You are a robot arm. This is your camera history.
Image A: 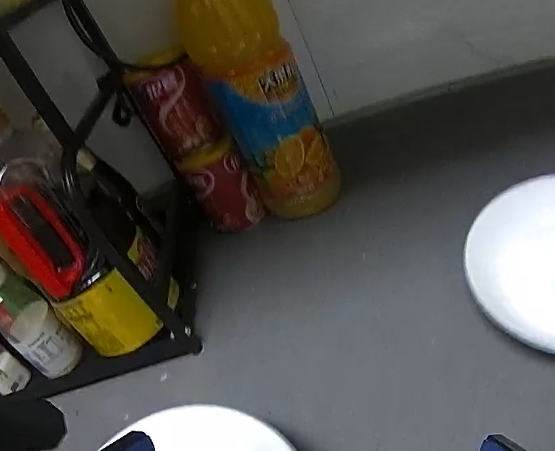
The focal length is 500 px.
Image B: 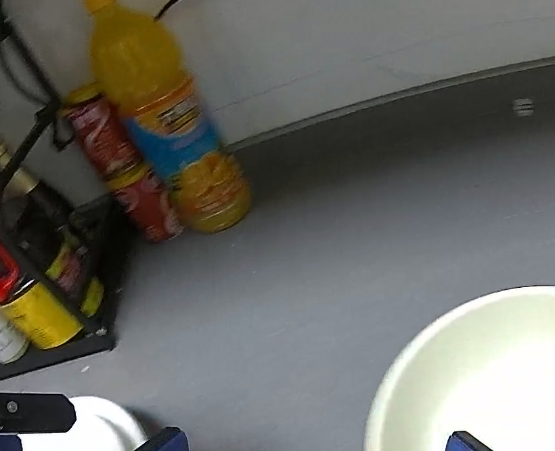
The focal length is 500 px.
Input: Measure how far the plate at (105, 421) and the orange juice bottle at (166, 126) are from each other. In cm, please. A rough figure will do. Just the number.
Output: 26
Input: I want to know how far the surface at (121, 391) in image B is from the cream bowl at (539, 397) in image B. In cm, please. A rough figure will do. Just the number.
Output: 35
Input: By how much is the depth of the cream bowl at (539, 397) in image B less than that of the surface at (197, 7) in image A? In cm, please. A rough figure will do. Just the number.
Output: 14
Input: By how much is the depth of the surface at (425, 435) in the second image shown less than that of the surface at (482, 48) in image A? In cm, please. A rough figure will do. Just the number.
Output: 25
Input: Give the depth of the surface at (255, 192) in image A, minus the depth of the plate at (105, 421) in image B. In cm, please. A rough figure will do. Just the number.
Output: 13
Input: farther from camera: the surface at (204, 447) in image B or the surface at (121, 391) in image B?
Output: surface at (121, 391) in image B
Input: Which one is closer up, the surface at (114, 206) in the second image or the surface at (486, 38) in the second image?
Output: surface at (486, 38) in the second image
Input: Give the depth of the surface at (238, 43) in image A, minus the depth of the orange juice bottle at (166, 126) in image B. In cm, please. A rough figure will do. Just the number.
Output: -7
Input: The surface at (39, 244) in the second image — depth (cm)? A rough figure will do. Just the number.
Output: 43
